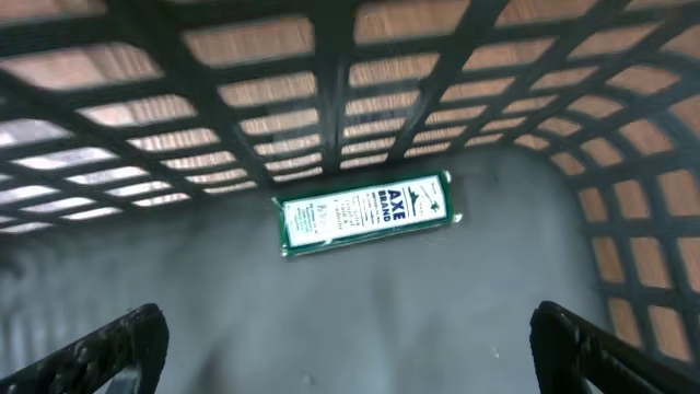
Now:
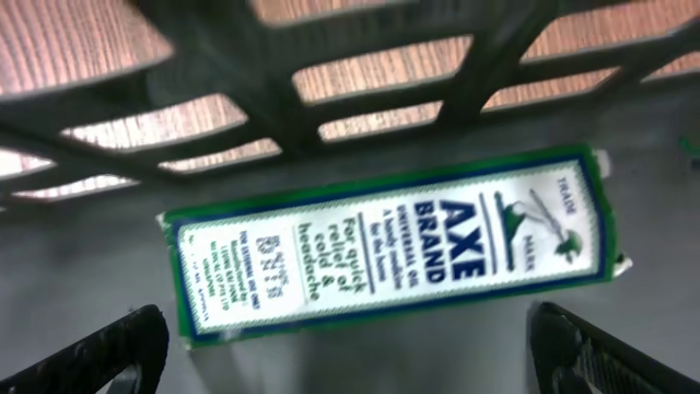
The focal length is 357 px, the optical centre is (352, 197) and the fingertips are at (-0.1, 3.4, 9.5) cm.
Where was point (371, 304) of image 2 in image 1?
[362, 231]
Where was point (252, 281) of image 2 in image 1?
[314, 223]
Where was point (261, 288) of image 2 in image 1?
[318, 226]
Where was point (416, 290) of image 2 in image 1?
[379, 224]
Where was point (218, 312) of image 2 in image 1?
[300, 237]
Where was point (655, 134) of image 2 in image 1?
[476, 168]
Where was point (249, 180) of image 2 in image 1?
[300, 181]
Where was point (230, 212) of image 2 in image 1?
[305, 196]
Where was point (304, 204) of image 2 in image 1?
[335, 191]
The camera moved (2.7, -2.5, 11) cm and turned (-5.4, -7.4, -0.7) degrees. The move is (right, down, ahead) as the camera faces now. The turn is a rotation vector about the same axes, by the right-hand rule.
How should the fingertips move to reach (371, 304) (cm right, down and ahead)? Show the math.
Match in image 1: (362, 231)
Lens distortion: small
Without the rotation = (362, 231) rotated by (5.4, 7.4, 0.7) degrees = (408, 198)
Shift in y = 198 - 304 = -106 px
Pixels from centre = 198 - 197 = 1 px
Depth = (focal length · move down - pixels from centre · move ahead) / shift = (357 · (-2.5) - 1 · 11) / (-106) = (-892.5 - 11) / (-106) = -903.5 / (-106) = 8.5 cm
Right of the camera = (x - centre x) · depth / focal length = (371 - 352) · 8.5 / 357 = 0.5 cm
Down from the camera = (y - centre y) · depth / focal length = (304 - 197) · 8.5 / 357 = 2.5 cm
Offset = (right, down, depth) - fingertips = (0.5, 2.5, 8.5) - (-0.1, 3.4, 9.5) = (0.6, -0.9, -1.0) cm
Between the fingers? maybe
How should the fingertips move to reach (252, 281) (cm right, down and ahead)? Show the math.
Match in image 1: (314, 223)
Lens distortion: small
Without the rotation = (314, 223) rotated by (5.4, 7.4, 0.7) degrees = (360, 189)
Shift in x = 360 - 252 = 108 px
Pixels from centre = 360 - 352 = 8 px
Depth = (focal length · move right - pixels from centre · move ahead) / shift = (357 · 2.7 - 8 · 11) / 108 = (963.9 - 88) / 108 = 875.9 / 108 = 8.1 cm
Right of the camera = (x - centre x) · depth / focal length = (252 - 352) · 8.1 / 357 = -2.3 cm
Down from the camera = (y - centre y) · depth / focal length = (281 - 197) · 8.1 / 357 = 1.9 cm
Offset = (right, down, depth) - fingertips = (-2.3, 1.9, 8.1) - (-0.1, 3.4, 9.5) = (-2.2, -1.5, -1.4) cm
Between the fingers? no
